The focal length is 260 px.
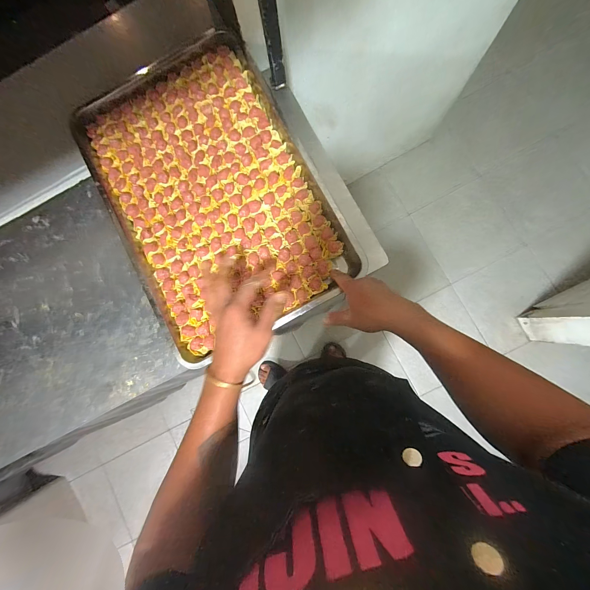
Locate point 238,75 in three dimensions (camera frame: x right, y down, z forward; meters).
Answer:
(-0.115, -0.446, 0.534)

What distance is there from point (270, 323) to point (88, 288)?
0.450 m

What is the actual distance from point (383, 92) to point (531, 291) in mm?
1091

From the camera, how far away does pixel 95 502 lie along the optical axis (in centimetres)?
138.0

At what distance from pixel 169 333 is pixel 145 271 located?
0.131 m

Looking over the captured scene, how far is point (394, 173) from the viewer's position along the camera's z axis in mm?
1354

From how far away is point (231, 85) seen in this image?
0.534 meters

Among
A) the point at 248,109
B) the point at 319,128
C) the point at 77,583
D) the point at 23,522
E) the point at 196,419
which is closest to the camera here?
the point at 196,419

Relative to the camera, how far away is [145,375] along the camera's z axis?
53.3 centimetres

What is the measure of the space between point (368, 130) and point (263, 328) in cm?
100.1

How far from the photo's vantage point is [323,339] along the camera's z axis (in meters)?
1.262

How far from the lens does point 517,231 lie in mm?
1230

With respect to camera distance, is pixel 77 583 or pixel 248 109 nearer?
pixel 248 109

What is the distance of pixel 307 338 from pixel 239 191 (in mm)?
857

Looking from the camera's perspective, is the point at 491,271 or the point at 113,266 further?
the point at 491,271

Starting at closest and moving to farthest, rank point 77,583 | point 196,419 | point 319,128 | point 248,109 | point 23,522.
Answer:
point 196,419 → point 248,109 → point 319,128 → point 23,522 → point 77,583

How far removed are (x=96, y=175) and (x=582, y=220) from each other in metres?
1.788

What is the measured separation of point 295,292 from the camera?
1.589 ft

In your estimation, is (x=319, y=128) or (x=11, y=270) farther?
(x=319, y=128)

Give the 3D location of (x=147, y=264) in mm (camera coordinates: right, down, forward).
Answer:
(-289, -60, 514)

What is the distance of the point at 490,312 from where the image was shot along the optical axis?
4.020 ft

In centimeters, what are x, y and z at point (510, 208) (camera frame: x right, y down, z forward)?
(100.5, -40.3, 122.5)

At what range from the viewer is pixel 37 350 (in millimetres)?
557
